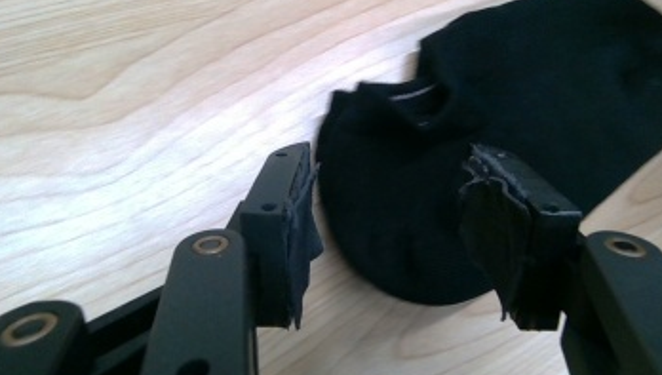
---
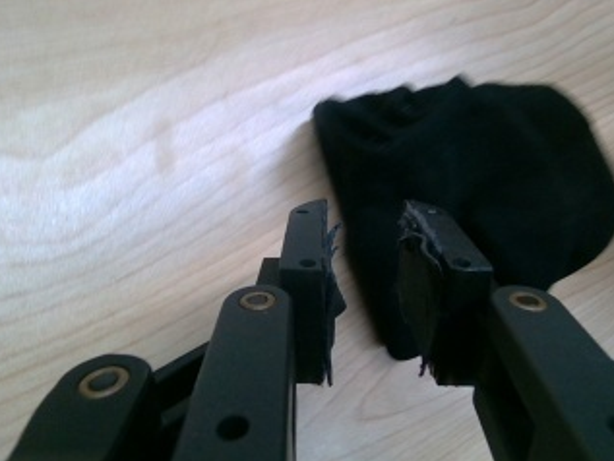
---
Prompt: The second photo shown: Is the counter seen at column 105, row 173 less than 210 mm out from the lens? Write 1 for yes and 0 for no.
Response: 1

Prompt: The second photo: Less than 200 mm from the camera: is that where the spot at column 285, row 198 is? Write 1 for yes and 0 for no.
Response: 1

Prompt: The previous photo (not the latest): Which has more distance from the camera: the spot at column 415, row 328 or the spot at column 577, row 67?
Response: In terms of distance to the camera, between the spot at column 577, row 67 and the spot at column 415, row 328 the larger belongs to the spot at column 577, row 67.

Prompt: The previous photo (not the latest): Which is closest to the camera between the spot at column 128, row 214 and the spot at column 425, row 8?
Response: Looking at the spot at column 128, row 214 and the spot at column 425, row 8, the camera sits closer to the spot at column 128, row 214.

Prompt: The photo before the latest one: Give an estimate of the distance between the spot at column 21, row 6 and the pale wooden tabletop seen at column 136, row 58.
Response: A straight line from the spot at column 21, row 6 to the pale wooden tabletop seen at column 136, row 58 would be 38 mm long.

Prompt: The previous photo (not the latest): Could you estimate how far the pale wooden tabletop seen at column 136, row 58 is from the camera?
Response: The photo places the pale wooden tabletop seen at column 136, row 58 at a depth of 137 mm.

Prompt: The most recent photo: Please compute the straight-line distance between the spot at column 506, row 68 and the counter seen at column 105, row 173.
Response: In the real scene, the spot at column 506, row 68 and the counter seen at column 105, row 173 are separated by 168 mm, point to point.

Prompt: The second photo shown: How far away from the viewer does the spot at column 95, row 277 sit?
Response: The distance between the lens and the spot at column 95, row 277 is 124 mm.

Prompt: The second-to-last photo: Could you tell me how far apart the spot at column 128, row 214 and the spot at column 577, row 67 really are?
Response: The vector from the spot at column 128, row 214 to the spot at column 577, row 67 has a length of 174 mm.

